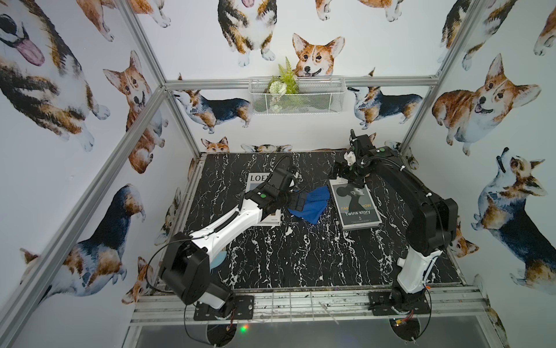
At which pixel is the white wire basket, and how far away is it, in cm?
(327, 94), 85.6 cm
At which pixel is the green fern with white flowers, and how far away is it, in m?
(286, 83), 0.833 m
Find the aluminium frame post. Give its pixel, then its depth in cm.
(436, 79), 93.6 cm
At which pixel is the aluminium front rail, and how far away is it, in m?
(457, 302), 0.776 m
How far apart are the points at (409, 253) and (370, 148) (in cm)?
33.1
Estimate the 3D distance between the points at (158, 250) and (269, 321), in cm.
50.1
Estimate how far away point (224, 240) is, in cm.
49.0
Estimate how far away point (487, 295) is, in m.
0.76
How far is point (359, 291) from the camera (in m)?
0.80
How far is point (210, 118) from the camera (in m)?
1.10
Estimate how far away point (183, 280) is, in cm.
42.9
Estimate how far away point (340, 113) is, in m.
0.94
